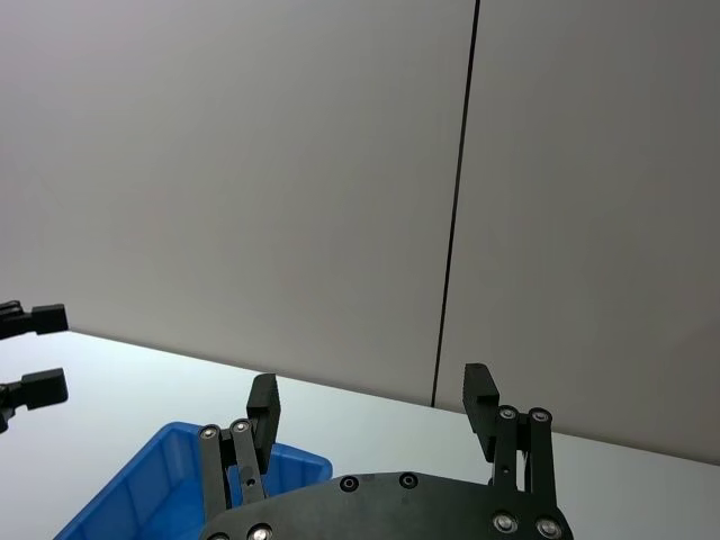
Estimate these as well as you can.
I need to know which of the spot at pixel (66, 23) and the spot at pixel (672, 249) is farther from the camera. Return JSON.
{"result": "spot at pixel (66, 23)"}
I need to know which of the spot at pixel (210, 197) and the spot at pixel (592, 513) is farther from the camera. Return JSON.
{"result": "spot at pixel (210, 197)"}
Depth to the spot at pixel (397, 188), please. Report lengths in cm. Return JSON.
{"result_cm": 48.8}
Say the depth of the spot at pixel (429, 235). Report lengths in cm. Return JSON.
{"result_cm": 49.7}
